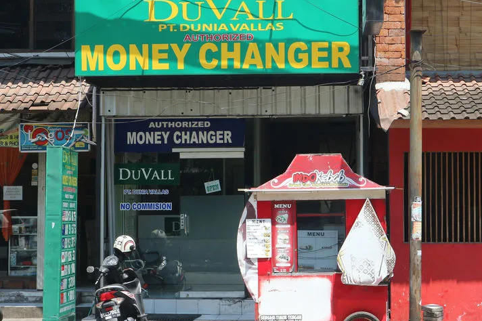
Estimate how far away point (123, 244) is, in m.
10.031
